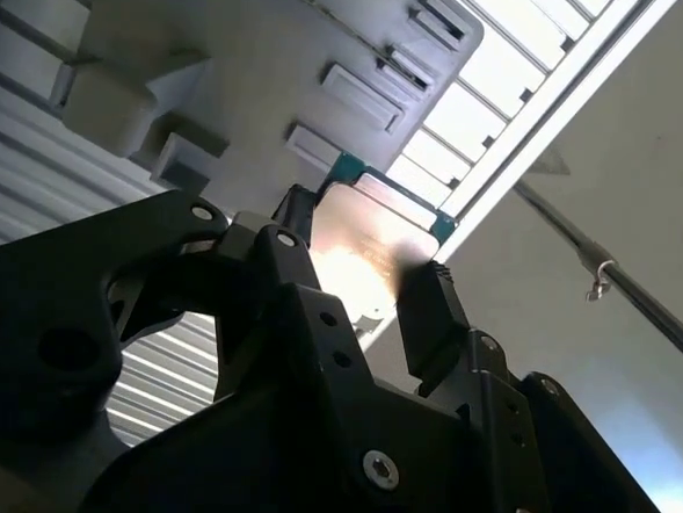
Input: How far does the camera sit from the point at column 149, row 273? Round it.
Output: 9cm
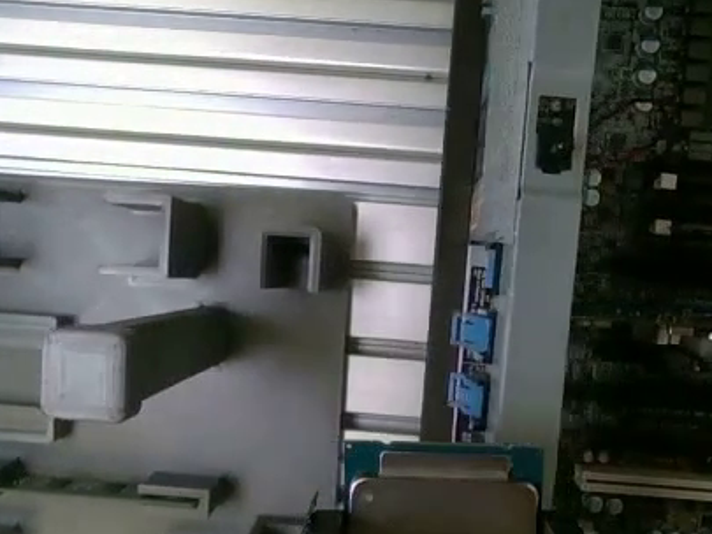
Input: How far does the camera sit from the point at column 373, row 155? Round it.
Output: 36cm
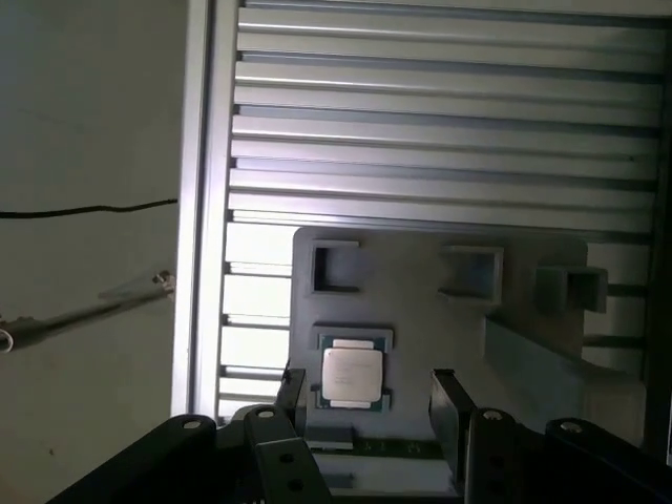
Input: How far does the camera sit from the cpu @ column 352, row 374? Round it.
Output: 29cm
